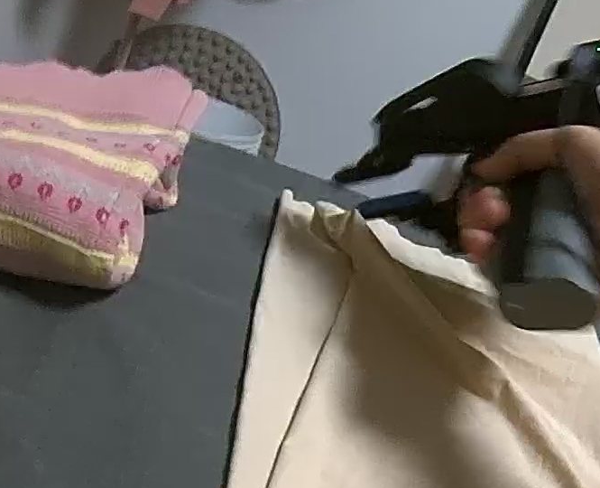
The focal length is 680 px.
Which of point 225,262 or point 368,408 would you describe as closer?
point 368,408

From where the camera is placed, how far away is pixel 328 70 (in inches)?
61.81

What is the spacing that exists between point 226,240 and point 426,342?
13.1 cm

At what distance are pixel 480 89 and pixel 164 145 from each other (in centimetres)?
15.7

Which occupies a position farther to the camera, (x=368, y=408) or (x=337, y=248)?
(x=337, y=248)

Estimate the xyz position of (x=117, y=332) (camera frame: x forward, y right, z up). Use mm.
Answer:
(293, -82, -36)

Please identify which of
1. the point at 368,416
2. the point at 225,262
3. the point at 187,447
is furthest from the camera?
the point at 225,262

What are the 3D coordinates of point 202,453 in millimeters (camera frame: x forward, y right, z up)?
(249, -39, -78)

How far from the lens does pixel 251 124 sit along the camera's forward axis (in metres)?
1.365

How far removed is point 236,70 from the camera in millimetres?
1563

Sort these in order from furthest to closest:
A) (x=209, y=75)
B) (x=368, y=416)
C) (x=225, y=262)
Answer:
(x=209, y=75)
(x=225, y=262)
(x=368, y=416)

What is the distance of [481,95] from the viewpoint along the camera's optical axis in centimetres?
32.6

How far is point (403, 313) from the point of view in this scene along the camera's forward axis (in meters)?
0.377

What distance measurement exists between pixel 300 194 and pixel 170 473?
28.5cm

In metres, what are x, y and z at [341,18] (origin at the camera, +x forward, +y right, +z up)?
(1.512, 0.080, 0.528)

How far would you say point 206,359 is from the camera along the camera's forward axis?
297mm

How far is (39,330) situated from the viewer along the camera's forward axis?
277 mm

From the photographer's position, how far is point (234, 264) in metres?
0.379

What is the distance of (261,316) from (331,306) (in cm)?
5.0

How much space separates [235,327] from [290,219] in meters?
0.131

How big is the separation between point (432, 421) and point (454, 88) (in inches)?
6.61

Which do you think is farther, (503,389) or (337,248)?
(337,248)

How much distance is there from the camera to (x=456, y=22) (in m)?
1.490
